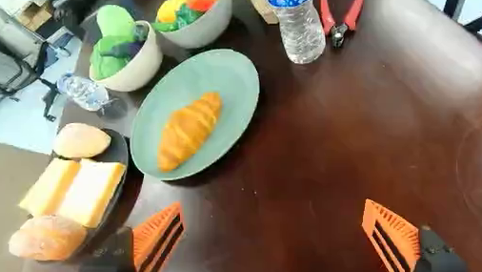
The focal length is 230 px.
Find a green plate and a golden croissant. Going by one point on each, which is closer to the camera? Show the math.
Green plate: pixel (224, 72), depth ≈ 39.1 cm
Golden croissant: pixel (189, 127), depth ≈ 32.6 cm
Comparison: 32.6 < 39.1
Answer: golden croissant
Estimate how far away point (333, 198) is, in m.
0.248
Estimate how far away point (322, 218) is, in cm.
24.4
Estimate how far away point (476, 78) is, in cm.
24.3
